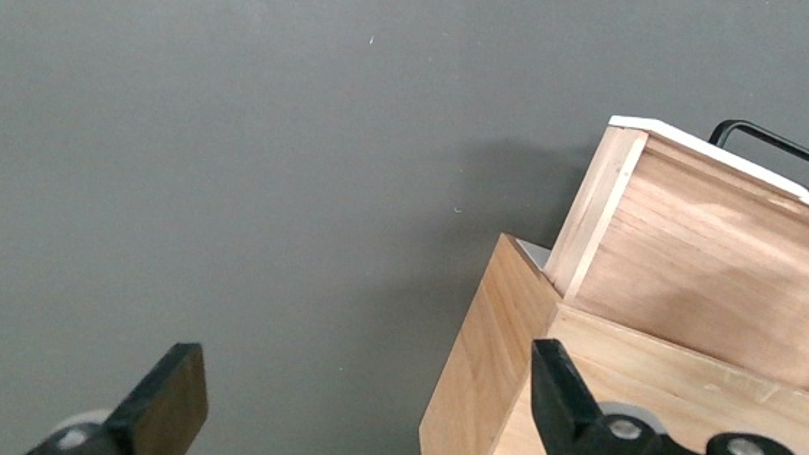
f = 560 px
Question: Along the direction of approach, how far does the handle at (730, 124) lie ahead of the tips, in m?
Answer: ~0.301m

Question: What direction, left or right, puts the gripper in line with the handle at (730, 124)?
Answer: right

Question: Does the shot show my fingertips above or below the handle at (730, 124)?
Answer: below

